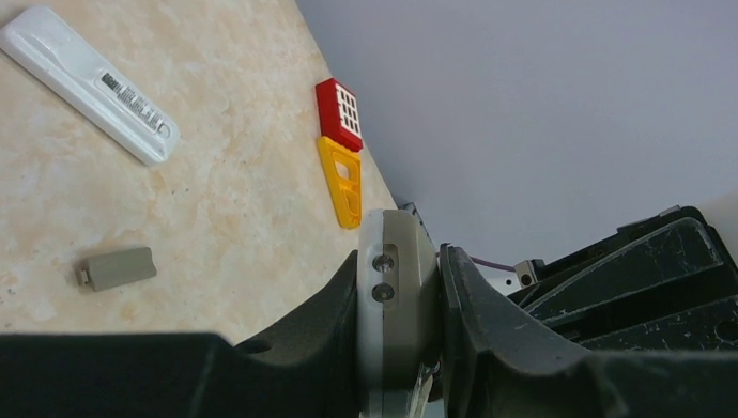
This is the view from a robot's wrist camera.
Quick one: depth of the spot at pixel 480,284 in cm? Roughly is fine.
11
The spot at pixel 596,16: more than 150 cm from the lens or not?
Nope
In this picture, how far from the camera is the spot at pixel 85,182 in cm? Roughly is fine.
35
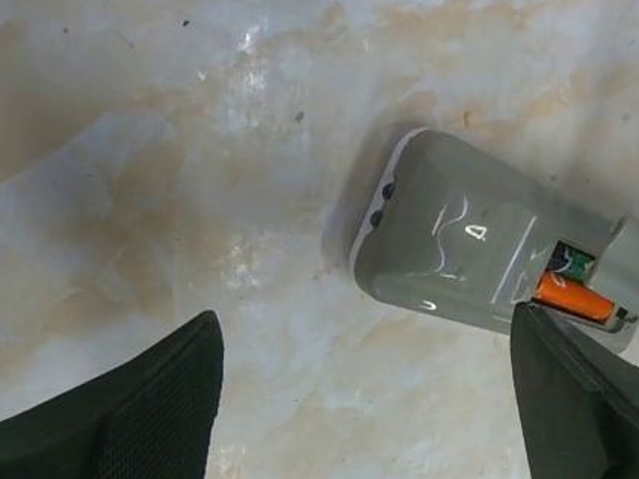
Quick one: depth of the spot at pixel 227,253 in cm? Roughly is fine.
17
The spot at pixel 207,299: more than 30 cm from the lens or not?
Nope
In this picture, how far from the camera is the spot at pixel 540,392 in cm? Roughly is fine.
13
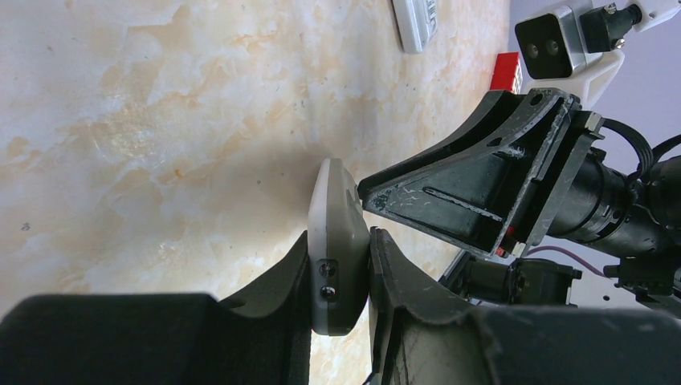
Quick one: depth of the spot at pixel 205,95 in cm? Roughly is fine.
16
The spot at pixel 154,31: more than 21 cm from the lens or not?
Nope
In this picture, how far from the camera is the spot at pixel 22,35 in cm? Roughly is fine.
11
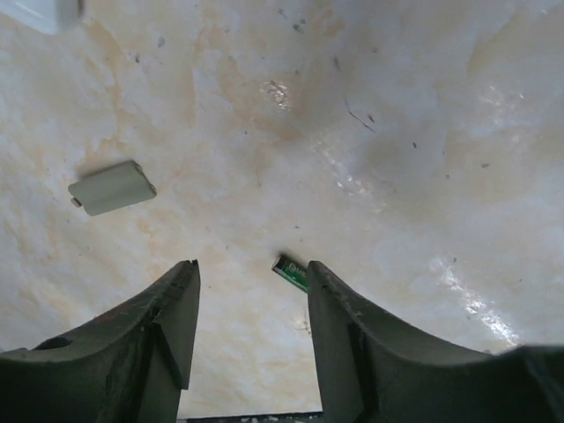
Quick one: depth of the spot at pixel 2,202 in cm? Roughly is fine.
28
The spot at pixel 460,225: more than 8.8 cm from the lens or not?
Yep
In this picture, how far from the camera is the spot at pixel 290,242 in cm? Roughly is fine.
20
